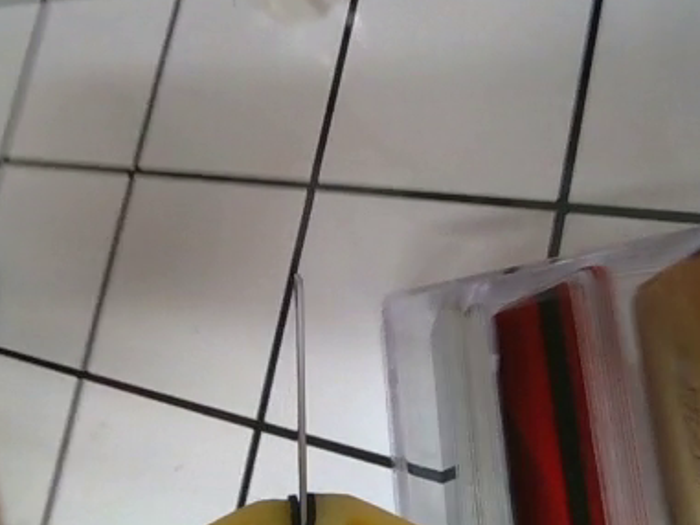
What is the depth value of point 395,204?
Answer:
28.5 cm from the camera.
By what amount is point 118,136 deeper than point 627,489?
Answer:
18.2 cm behind.
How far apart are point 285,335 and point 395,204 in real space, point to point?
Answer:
It's about 6.8 cm.
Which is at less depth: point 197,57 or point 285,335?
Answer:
That's point 285,335.
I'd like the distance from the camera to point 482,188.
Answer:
27.2 cm from the camera.
